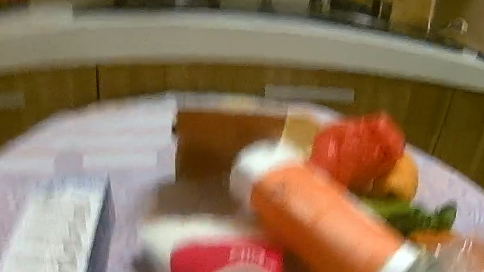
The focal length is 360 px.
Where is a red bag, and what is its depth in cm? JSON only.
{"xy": [357, 150], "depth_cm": 27.1}
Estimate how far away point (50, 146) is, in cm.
29.3
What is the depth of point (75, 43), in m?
0.35
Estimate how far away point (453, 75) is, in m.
0.57
